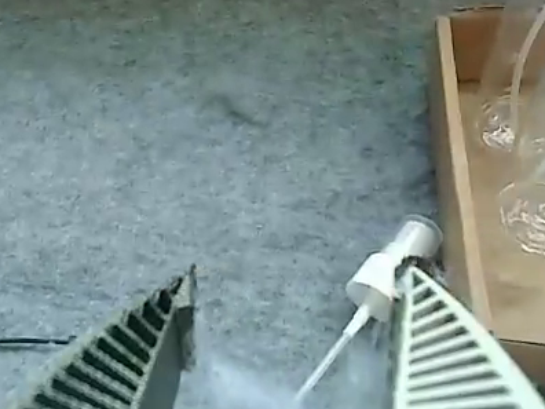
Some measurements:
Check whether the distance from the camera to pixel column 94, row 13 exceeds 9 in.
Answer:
Yes
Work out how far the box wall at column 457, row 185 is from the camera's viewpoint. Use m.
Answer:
About 0.234 m
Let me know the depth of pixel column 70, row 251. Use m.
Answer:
About 0.273 m
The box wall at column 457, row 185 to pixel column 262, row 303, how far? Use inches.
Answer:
About 3.5 in
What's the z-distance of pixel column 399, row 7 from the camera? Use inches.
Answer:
About 13.8 in
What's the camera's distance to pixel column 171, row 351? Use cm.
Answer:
About 11.6 cm
